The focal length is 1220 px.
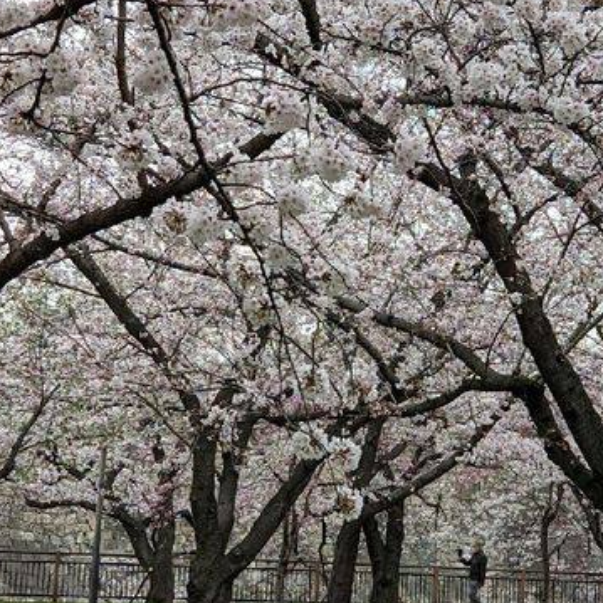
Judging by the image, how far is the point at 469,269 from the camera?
10.5 meters

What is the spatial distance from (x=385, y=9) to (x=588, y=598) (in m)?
24.8

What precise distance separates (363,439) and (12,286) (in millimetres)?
4471

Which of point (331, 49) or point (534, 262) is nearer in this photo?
point (331, 49)

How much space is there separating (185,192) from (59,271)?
10.9m

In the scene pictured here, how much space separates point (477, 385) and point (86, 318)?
332 inches

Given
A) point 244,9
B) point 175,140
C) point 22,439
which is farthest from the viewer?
point 22,439

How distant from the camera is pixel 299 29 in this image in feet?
20.8

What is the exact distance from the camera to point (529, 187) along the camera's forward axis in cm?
1110

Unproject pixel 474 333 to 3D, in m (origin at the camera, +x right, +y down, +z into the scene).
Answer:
(1.93, 0.36, 13.57)

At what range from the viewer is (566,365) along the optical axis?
8178mm

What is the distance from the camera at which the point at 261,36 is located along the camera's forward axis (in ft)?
21.6

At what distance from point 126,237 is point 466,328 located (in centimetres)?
374

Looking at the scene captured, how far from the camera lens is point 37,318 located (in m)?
14.3

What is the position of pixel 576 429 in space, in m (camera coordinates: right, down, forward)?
(1.84, 0.85, 8.13)

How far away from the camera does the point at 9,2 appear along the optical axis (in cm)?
432

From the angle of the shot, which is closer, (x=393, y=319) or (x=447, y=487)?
(x=393, y=319)

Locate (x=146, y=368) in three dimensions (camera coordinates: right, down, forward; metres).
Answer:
(-1.62, 0.71, 12.80)

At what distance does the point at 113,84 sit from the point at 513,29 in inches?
177

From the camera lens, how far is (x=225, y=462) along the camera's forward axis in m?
11.9

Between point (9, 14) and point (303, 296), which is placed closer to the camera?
point (9, 14)

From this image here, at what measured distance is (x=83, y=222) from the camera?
19.9 feet

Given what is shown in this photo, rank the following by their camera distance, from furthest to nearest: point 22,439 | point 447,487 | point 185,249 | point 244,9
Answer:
point 447,487 → point 22,439 → point 185,249 → point 244,9
